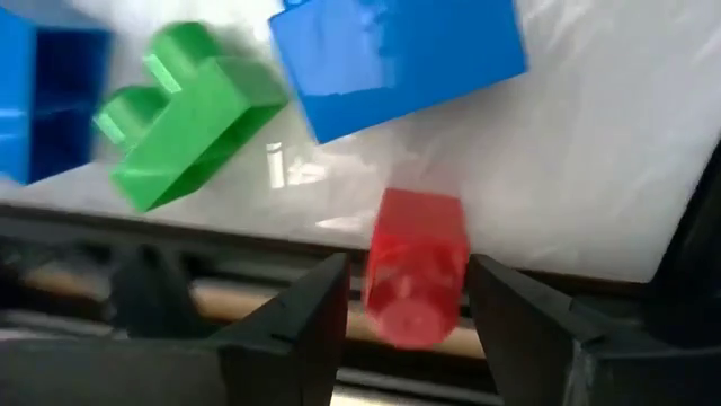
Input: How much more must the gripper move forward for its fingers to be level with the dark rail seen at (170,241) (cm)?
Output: 4.3 centimeters
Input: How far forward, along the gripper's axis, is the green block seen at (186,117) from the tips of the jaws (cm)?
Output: 2.0 centimeters
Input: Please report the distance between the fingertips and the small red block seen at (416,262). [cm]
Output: 1.4 centimeters
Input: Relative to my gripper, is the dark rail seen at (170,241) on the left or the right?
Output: Left
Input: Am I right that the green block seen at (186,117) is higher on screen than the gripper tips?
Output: Yes
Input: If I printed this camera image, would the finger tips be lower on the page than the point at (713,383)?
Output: No
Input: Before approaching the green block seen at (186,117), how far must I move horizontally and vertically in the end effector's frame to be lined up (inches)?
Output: 2.6 inches to the left / 1.7 inches up
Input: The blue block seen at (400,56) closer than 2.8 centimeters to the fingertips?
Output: No
